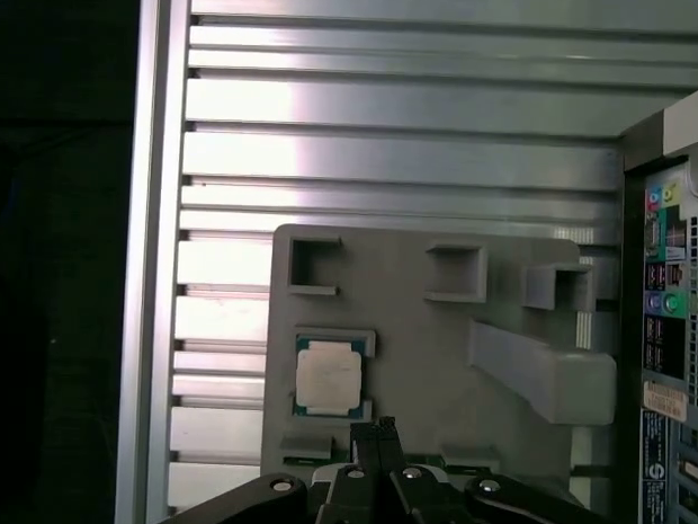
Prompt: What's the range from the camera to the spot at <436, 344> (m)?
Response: It's about 0.314 m away.

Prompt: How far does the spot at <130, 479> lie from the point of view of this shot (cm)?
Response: Somewhere near 31.6 cm.

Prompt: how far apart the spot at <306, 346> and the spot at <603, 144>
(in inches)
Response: Close to 10.3 in.

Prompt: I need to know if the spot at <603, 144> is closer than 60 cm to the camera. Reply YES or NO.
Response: YES

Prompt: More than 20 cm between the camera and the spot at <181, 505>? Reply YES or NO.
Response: YES

